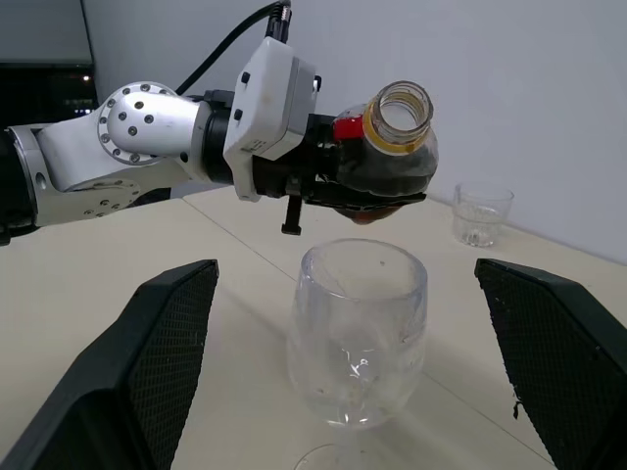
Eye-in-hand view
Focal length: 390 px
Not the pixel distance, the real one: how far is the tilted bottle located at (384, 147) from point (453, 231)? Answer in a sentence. The distance is about 495 mm.
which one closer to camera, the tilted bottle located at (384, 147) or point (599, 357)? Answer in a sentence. Point (599, 357) is closer.
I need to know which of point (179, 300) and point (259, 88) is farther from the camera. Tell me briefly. Point (259, 88), I'd say.
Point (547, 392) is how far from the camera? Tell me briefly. 75 mm from the camera.
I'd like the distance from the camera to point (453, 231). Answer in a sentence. It's about 636 mm away.
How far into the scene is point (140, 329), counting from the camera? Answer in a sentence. The camera is 65 mm from point (140, 329).
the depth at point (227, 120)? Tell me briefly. Roughly 230 mm from the viewpoint.
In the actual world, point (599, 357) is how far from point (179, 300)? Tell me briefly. approx 74 mm
